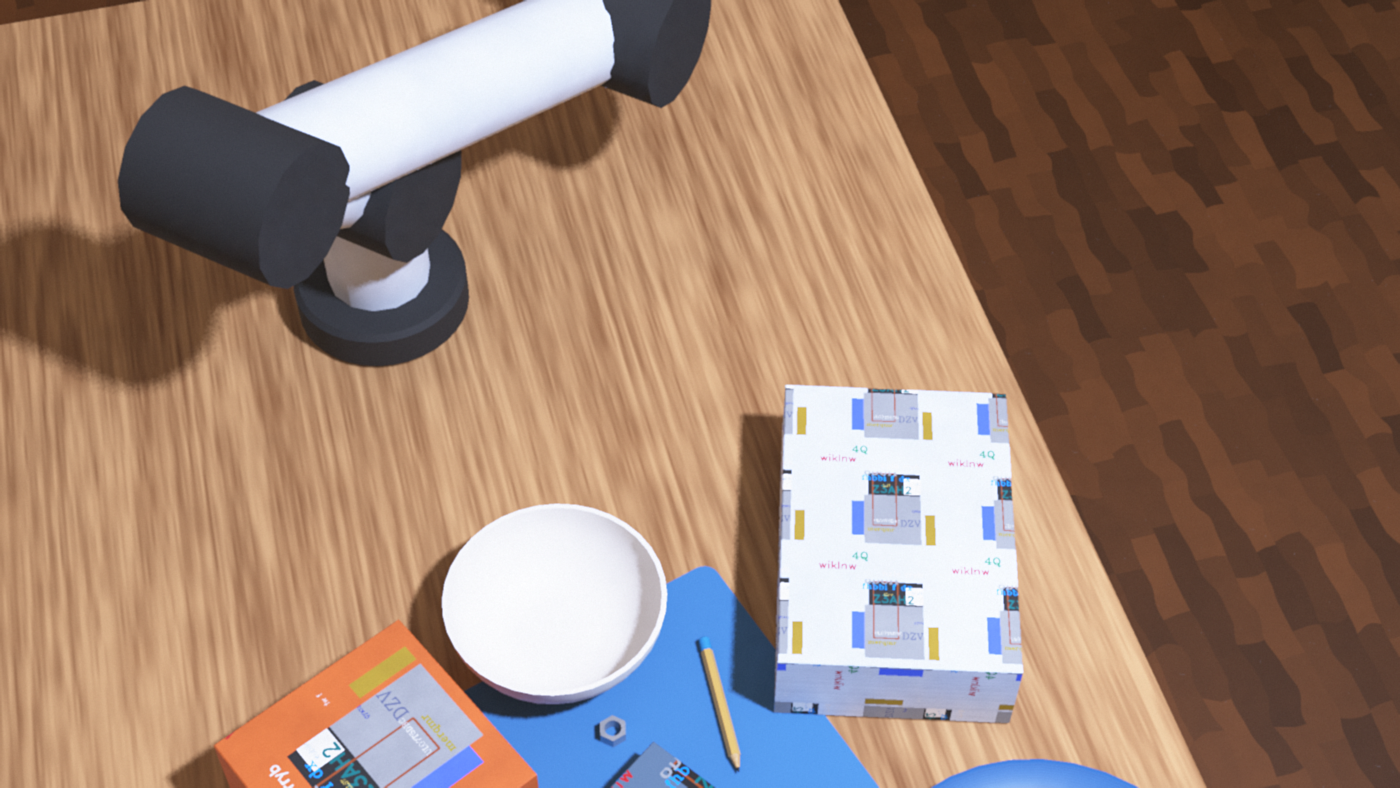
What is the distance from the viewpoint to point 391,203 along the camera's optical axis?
4.292 ft

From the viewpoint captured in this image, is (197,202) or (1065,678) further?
(1065,678)

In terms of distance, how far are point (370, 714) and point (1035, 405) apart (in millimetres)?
1325

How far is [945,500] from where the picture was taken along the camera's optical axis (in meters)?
1.286

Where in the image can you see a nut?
[612,723]

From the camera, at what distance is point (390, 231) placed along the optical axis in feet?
4.338

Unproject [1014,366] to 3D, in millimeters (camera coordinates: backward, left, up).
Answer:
(-2385, -381, 33)

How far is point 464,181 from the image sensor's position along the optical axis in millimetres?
1552

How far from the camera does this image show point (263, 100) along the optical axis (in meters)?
1.607

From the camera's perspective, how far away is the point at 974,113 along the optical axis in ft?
8.705

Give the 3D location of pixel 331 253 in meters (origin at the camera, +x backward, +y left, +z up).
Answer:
(-1.391, 0.260, 0.099)

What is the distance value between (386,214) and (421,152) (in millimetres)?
54

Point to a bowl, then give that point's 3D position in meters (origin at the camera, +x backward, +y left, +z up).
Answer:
[554,603], at (-1.307, 0.097, -0.139)

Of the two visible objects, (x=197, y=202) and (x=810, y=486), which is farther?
(x=810, y=486)

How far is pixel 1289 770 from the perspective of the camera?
2056mm

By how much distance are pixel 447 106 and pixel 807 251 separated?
344 mm

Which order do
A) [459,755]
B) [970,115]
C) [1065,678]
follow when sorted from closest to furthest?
[459,755] → [1065,678] → [970,115]

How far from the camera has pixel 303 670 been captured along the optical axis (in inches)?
50.45

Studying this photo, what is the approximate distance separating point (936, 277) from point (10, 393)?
0.686 metres
